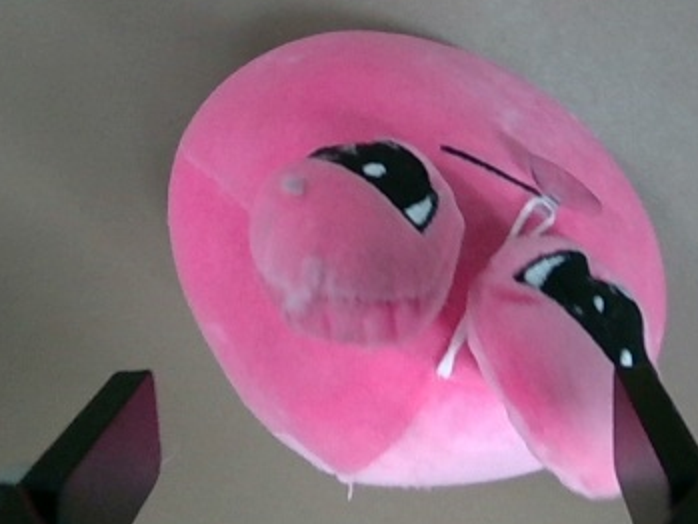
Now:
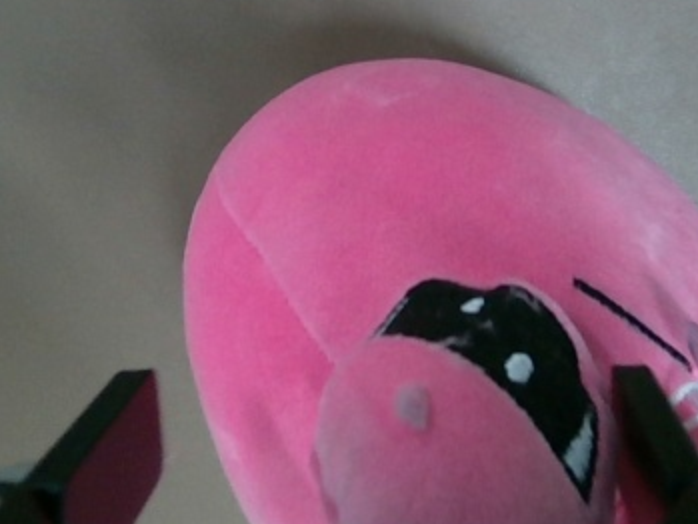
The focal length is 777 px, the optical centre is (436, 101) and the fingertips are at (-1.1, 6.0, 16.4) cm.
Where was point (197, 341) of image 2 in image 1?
[182, 262]
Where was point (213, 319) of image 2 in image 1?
[190, 240]
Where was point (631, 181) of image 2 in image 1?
[491, 84]
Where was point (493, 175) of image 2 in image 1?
[373, 87]
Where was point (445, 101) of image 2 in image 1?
[340, 50]
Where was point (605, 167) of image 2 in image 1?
[467, 76]
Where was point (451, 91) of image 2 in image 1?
[346, 44]
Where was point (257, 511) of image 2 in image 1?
[254, 393]
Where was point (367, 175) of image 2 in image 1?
[282, 105]
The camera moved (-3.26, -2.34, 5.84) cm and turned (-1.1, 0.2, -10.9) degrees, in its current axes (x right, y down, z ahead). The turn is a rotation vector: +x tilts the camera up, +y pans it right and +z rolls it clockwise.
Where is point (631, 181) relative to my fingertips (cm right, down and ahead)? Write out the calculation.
Same point in image 1: (491, 84)
Lens distortion: small
Without the rotation = (491, 84) rotated by (1.1, -0.2, 10.9) degrees = (492, 80)
Disparity in x = 492 - 631 = -139 px
Pixels from centre = 492 - 436 = 56 px
Depth = (focal length * move right - pixels from centre * move ahead) / disparity = (777 * (-3.26) - 56 * 5.84) / (-139) = (-2533.02 - 327.04) / (-139) = -2860.06 / (-139) = 20.6 cm
Right of the camera = (x - centre x) * depth / focal length = (631 - 436) * 20.6 / 777 = 5.2 cm
Down from the camera = (y - centre y) * depth / focal length = (181 - 101) * 20.6 / 777 = 2.1 cm
Offset = (right, down, depth) - fingertips = (5.2, 2.1, 20.6) - (-1.1, 6.0, 16.4) = (6.3, -3.9, 4.2) cm
Between the fingers? no
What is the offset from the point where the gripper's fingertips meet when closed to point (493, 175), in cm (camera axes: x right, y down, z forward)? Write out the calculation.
Same point in image 1: (373, 87)
Lens distortion: small
Without the rotation = (373, 87) rotated by (1.1, -0.2, 10.9) degrees = (375, 60)
Disparity in x = 375 - 493 = -118 px
Pixels from centre = 375 - 436 = -61 px
Depth = (focal length * move right - pixels from centre * move ahead) / disparity = (777 * (-3.26) - (-61) * 5.84) / (-118) = (-2533.02 - (-356.24)) / (-118) = -2176.78 / (-118) = 18.4 cm
Right of the camera = (x - centre x) * depth / focal length = (493 - 436) * 18.4 / 777 = 1.3 cm
Down from the camera = (y - centre y) * depth / focal length = (175 - 101) * 18.4 / 777 = 1.8 cm
Offset = (right, down, depth) - fingertips = (1.3, 1.8, 18.4) - (-1.1, 6.0, 16.4) = (2.4, -4.2, 2.0) cm
Between the fingers? no
